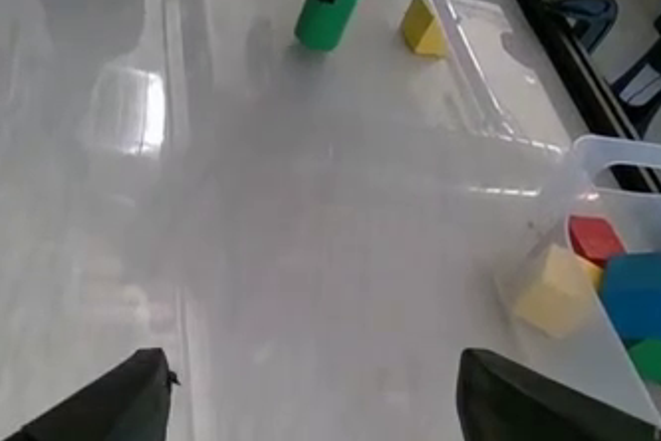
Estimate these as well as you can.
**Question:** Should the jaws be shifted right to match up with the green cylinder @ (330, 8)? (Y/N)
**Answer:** Y

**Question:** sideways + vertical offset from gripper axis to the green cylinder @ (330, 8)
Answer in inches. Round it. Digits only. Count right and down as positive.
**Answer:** (2, -3)

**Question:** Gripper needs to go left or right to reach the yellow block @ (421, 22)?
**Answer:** right

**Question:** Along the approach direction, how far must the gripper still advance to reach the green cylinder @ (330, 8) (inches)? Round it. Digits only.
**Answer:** 13

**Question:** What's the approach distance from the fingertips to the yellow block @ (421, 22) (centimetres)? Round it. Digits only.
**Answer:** 40

